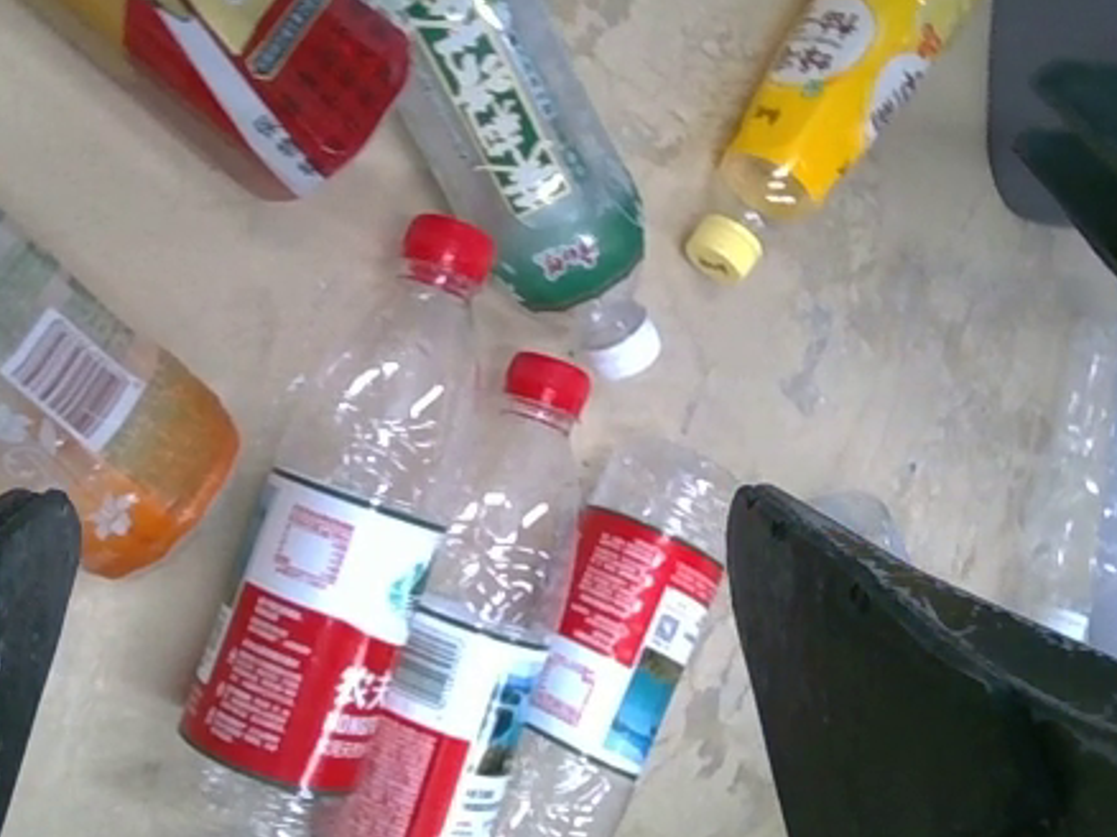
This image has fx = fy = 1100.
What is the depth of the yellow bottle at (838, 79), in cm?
49.4
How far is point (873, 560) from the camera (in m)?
0.112
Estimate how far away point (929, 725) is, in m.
0.088
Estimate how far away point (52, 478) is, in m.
0.292
